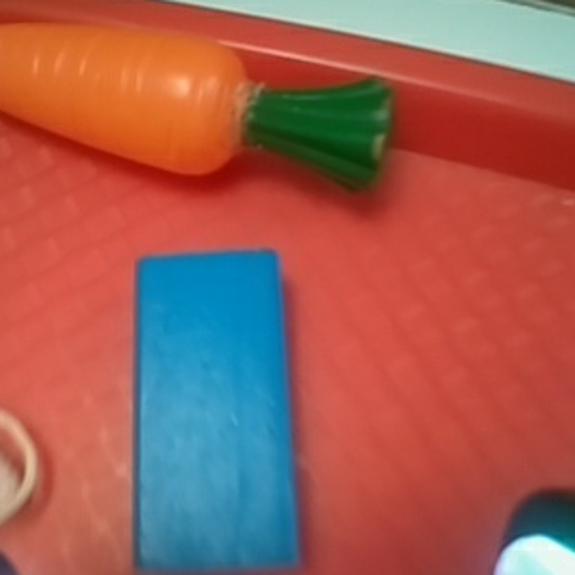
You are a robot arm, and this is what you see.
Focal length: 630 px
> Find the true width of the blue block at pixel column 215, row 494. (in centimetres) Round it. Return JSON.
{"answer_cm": 3}
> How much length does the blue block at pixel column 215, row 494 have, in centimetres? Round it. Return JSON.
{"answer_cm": 6}
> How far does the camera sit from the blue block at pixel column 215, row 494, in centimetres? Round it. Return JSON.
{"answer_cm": 11}
